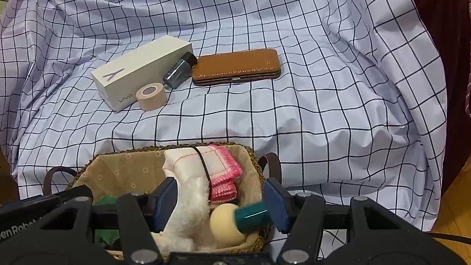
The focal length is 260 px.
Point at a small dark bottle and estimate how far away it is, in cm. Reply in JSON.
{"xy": [181, 70], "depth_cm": 44.4}
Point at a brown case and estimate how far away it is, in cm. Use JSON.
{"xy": [248, 66], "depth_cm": 42.9}
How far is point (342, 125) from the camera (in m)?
0.323
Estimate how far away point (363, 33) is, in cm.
37.9
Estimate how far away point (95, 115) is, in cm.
41.7
